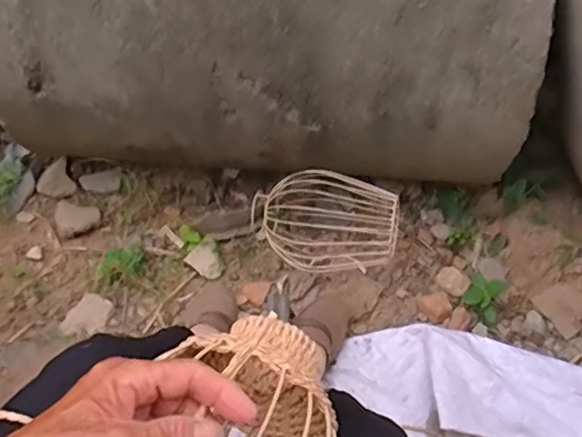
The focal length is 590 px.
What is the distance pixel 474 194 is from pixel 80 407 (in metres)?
1.02

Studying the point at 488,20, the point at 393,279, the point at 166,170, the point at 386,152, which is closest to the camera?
the point at 488,20

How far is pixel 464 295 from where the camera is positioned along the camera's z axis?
3.399 feet

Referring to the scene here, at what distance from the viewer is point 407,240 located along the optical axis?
3.750 ft

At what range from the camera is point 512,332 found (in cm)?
103.1

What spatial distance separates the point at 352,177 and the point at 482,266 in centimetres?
32.2

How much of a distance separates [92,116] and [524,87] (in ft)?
2.24

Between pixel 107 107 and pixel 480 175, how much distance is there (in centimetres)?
62.6

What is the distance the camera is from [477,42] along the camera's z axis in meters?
0.87

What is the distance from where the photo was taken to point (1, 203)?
1.16 m

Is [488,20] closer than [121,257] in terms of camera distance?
Yes

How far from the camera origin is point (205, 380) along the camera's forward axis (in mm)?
327

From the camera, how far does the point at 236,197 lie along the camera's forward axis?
47.77 inches

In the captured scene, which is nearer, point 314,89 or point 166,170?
point 314,89

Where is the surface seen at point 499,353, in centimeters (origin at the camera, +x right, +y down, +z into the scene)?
(34.2, 22.2, 94.2)

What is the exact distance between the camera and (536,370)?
936mm

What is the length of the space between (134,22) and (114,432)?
2.389 ft

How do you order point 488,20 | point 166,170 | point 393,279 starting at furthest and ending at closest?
point 166,170 → point 393,279 → point 488,20

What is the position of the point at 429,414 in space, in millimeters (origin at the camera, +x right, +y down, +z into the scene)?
(215, 303, 897)

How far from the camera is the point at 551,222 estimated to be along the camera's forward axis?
1142 mm

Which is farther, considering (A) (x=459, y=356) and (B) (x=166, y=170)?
(B) (x=166, y=170)

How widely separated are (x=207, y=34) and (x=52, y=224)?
50.3 cm

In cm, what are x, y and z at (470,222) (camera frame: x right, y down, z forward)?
(36.3, 0.8, 116.9)
